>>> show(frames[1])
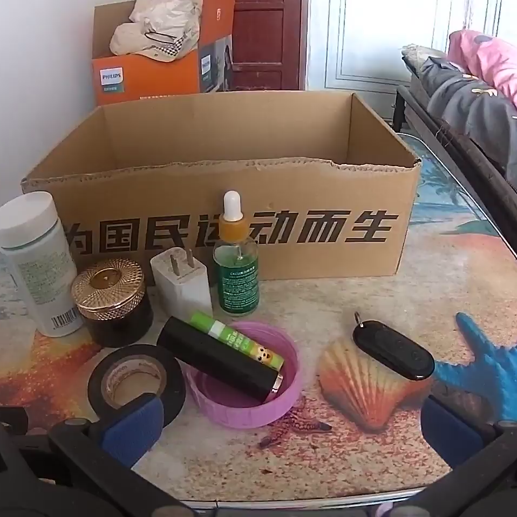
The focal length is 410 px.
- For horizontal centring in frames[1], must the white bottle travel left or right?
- Right.
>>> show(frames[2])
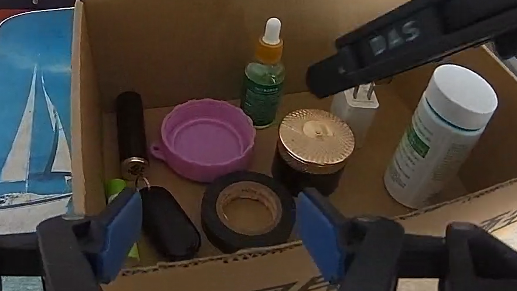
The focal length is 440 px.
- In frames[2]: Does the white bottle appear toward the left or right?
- Right.
